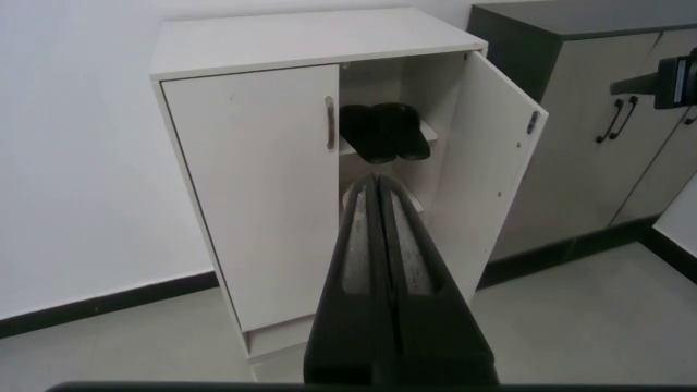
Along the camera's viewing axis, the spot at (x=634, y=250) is 115 cm out.
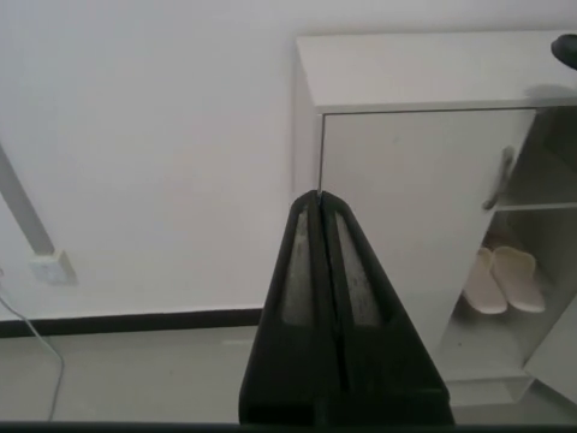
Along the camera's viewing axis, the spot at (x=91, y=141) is 65 cm out.
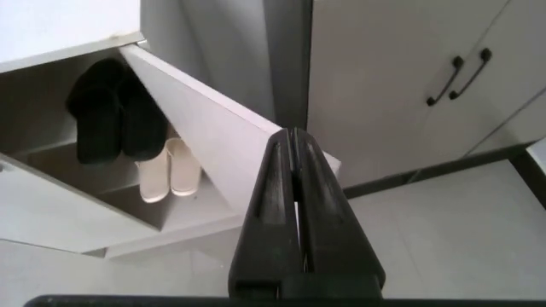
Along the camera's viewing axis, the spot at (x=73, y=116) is 51 cm out.
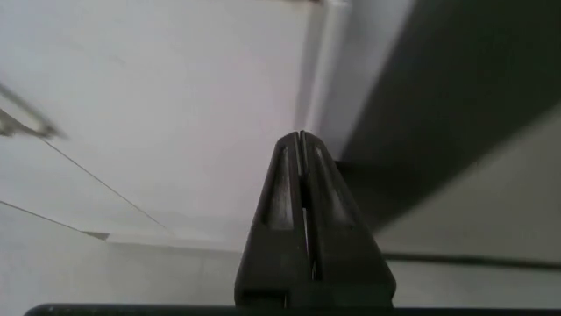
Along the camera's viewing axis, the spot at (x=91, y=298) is 72 cm out.
